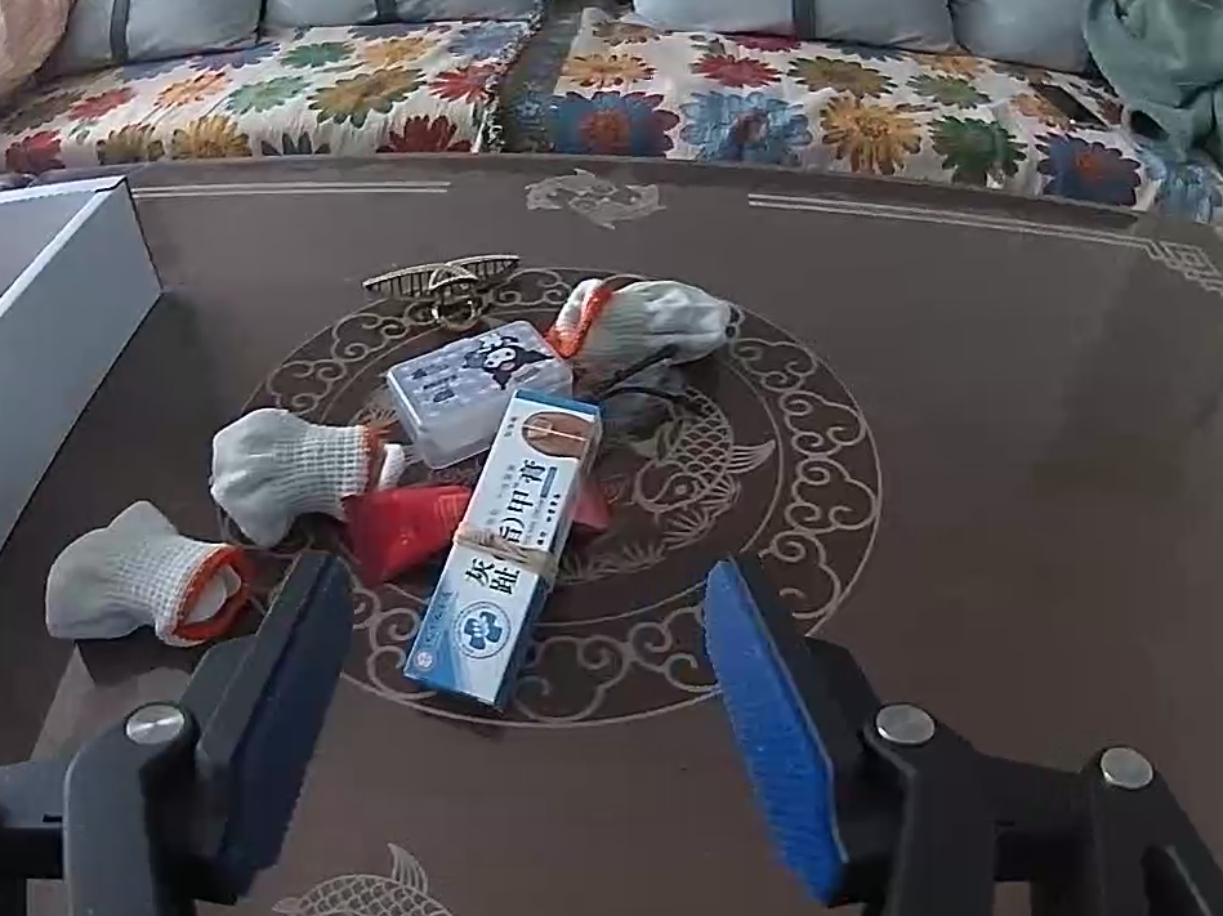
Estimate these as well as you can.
Question: In a right-to-left scan of the image, is the white knit glove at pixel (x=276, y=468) met after or before the midpoint?
Answer: after

Question: Suppose the white knit glove gets bumped leftward in the photo. Does that move it toward the centre?
Answer: no

